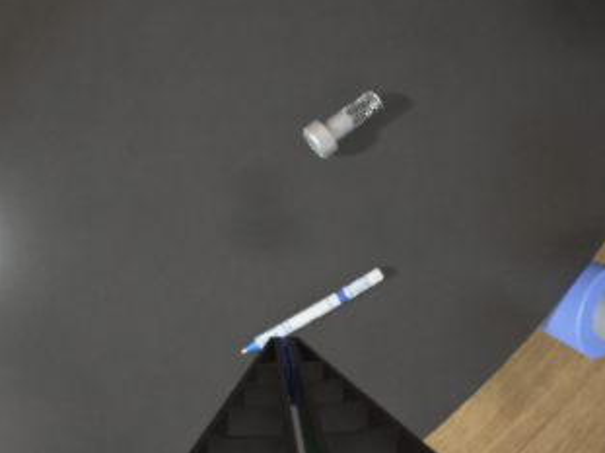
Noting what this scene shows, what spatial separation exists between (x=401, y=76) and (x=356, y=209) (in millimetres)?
107

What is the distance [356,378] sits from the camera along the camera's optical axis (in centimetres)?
30.5

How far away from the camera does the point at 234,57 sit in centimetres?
27.3

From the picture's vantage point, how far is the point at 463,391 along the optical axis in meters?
0.318

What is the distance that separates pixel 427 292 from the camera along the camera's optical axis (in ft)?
0.998

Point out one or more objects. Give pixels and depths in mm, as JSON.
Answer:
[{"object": "bolt", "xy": [341, 123], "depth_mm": 265}, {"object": "pen", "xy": [318, 310], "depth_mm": 287}]

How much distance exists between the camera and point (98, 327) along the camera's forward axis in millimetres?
279

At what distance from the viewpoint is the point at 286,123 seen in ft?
0.922

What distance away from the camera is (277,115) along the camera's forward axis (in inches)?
11.02

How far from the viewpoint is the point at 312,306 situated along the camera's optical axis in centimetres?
29.1

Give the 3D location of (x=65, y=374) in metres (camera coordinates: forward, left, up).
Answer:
(0.279, 0.196, -0.120)

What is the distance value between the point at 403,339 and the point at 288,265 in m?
0.110

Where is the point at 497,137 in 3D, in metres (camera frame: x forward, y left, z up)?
(0.299, -0.158, 0.075)
